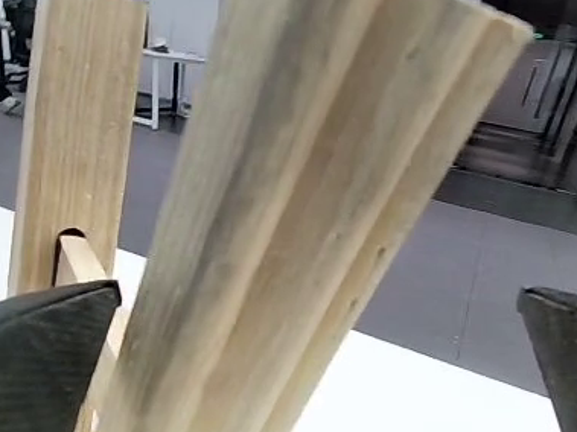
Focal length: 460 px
### Estimate how far from the lens the spot at pixel (78, 393) is.
around 3.5in

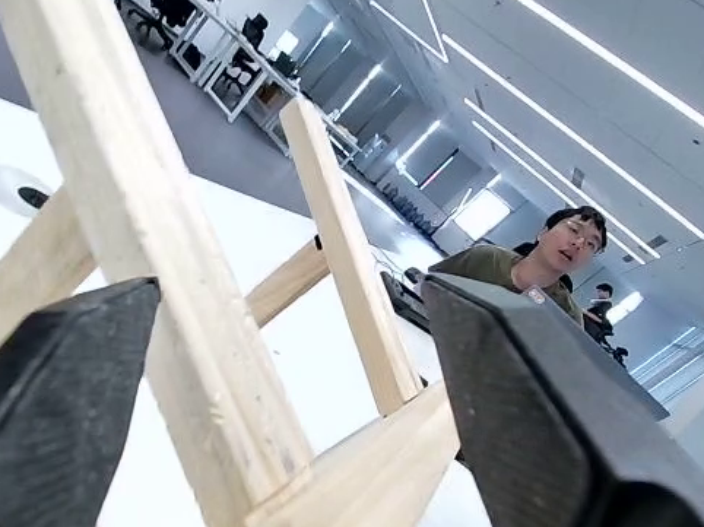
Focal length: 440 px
### Estimate how far from the lens the spot at pixel (507, 418) is.
around 2.6in

